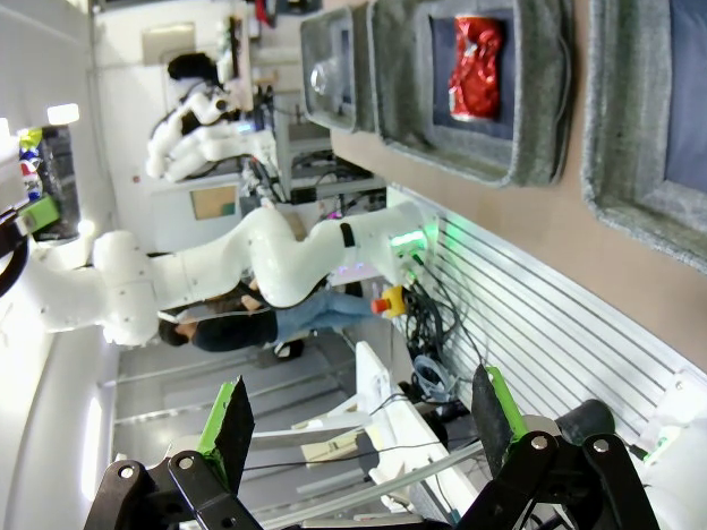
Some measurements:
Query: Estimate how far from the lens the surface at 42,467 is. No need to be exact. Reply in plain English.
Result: The camera is separated from the surface at 42,467 by 177 centimeters.
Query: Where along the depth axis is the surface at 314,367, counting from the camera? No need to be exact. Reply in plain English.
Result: The camera sees the surface at 314,367 at a depth of 436 centimeters.
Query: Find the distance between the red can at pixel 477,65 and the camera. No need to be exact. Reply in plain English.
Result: The distance from the camera to the red can at pixel 477,65 comes out to 41 centimeters.
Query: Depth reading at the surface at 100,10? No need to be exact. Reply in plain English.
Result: The distance from the camera to the surface at 100,10 comes out to 408 centimeters.
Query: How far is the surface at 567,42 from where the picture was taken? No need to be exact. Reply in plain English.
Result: In this image, the depth of the surface at 567,42 is roughly 31 centimeters.
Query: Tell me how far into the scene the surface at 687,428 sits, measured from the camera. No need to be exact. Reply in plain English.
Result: The range from the camera to the surface at 687,428 is 36 centimeters.
